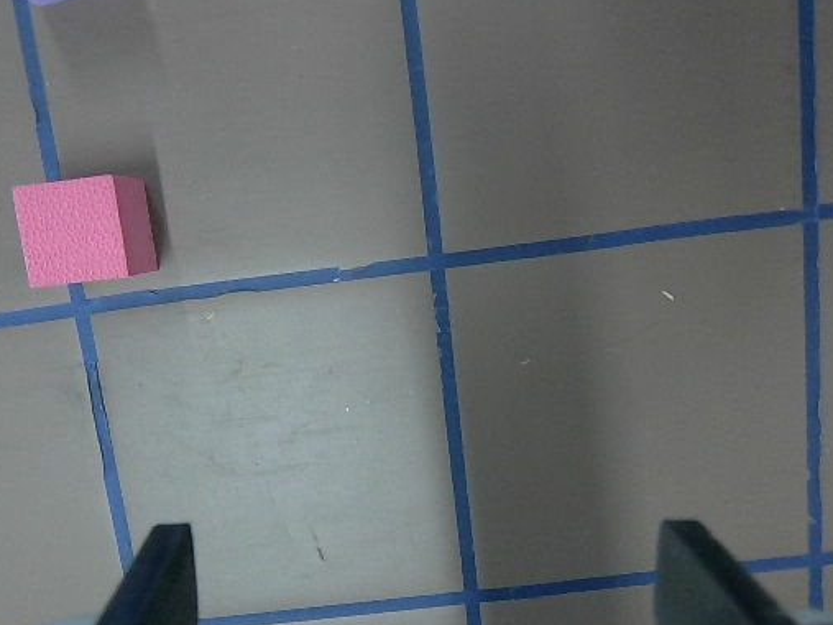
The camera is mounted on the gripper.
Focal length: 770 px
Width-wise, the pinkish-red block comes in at 3.1 inches.
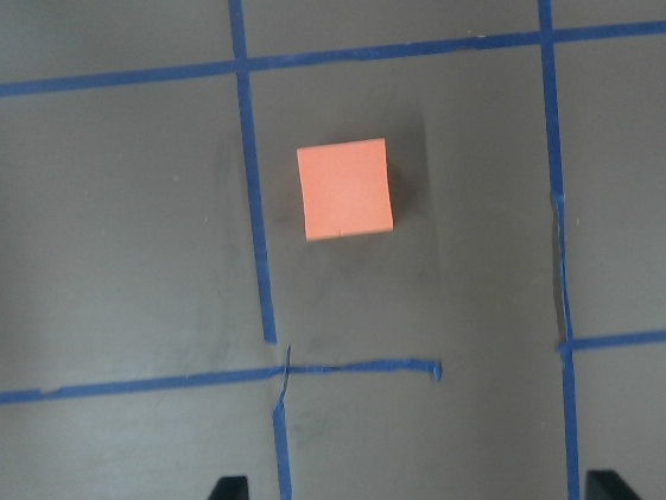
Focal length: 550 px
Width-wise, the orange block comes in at 2.3 inches.
